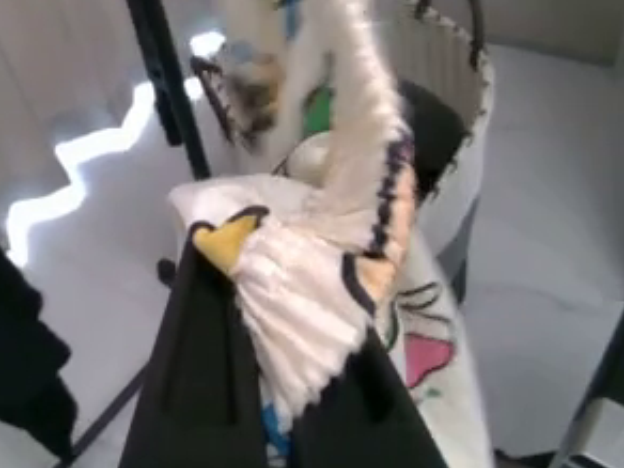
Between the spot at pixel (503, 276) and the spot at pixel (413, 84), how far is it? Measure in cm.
37 cm.
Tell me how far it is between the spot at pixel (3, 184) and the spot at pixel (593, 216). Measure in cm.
110 cm.
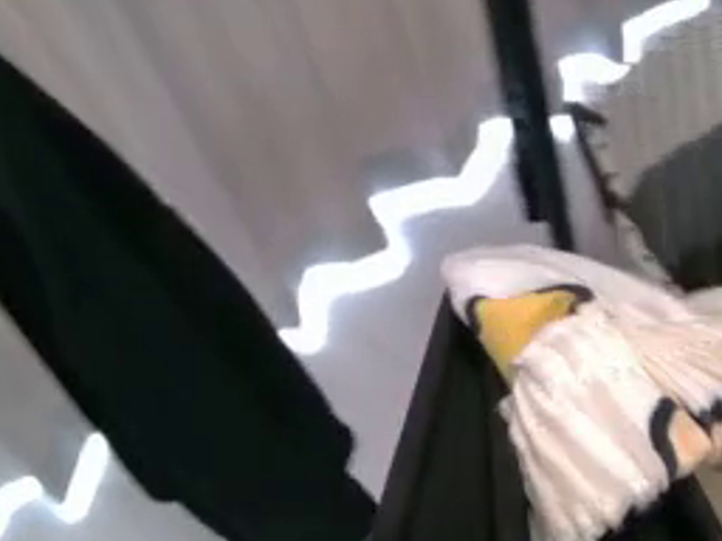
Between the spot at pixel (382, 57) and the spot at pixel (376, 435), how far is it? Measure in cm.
57 cm.
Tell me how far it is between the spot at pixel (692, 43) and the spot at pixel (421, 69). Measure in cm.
54 cm.
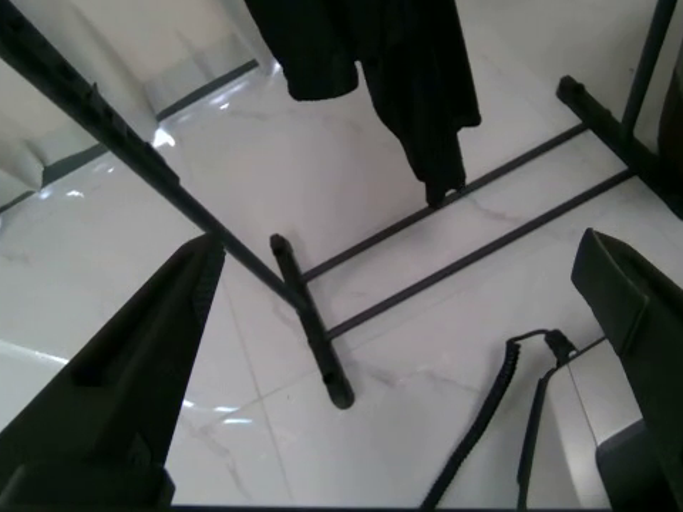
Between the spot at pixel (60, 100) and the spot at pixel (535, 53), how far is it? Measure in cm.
102 cm.
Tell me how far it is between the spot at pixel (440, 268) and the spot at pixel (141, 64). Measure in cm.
94 cm.
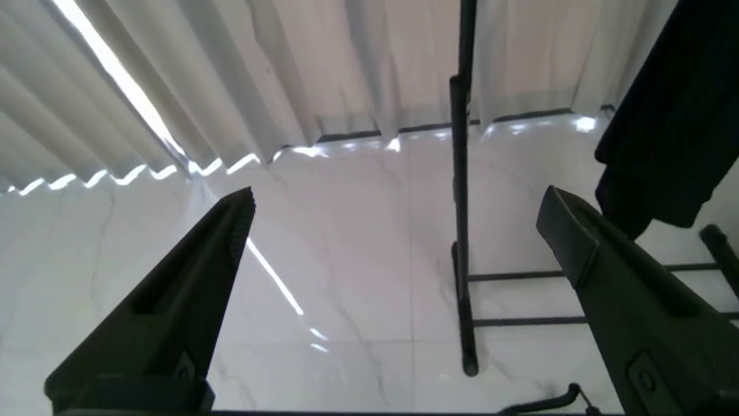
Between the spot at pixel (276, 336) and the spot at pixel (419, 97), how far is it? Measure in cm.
101 cm.
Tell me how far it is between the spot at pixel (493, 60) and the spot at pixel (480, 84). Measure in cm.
9 cm.
